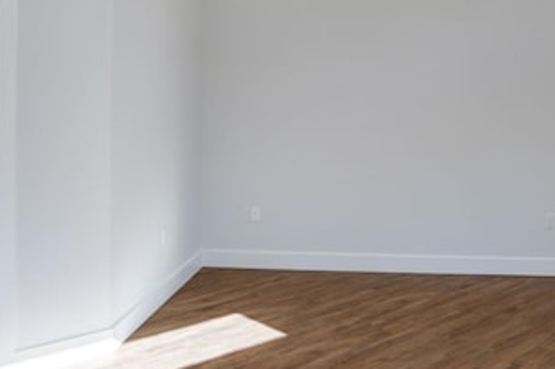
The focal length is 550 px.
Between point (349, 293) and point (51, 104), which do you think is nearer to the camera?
point (51, 104)

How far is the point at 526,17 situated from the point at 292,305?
2844 millimetres

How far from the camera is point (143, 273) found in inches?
146

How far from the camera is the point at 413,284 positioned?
4222 mm

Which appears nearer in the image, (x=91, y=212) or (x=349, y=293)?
(x=91, y=212)

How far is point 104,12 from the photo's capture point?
9.93ft

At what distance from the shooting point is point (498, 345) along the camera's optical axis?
3088 millimetres

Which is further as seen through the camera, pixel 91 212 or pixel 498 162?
pixel 498 162

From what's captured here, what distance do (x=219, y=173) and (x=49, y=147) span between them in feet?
6.43

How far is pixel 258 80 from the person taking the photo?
462 centimetres

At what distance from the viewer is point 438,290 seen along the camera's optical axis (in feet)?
13.3

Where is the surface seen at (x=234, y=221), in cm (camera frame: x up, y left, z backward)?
(-29, 33, -483)

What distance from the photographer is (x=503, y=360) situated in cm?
291

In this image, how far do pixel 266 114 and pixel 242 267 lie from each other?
1301mm

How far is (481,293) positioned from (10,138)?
314 cm

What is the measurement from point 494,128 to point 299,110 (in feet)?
5.30

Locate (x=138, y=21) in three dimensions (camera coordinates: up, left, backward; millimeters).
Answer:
(1008, 835, -3365)

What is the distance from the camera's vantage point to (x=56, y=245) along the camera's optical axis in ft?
10.1

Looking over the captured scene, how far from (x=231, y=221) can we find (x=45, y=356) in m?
1.96

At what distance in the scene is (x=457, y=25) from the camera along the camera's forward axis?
4182 millimetres

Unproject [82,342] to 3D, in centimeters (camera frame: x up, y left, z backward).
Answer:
(-80, 100, -321)
